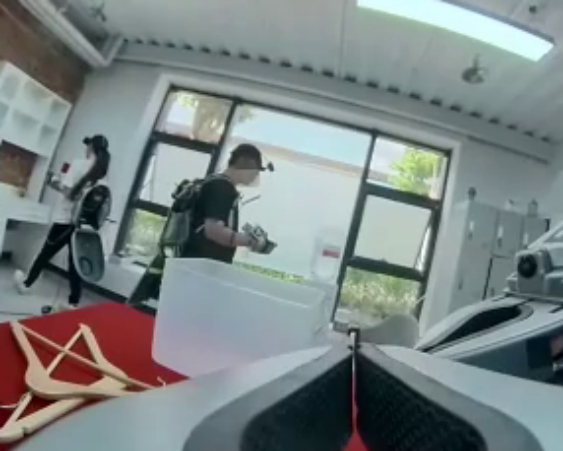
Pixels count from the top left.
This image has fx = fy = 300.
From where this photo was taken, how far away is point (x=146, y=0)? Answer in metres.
2.55
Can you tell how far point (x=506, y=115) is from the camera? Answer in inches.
98
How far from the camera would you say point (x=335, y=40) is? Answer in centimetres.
241
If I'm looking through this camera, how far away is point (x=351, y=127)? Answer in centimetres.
338
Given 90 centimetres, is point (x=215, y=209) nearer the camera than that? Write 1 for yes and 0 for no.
0
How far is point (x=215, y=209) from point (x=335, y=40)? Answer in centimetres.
193
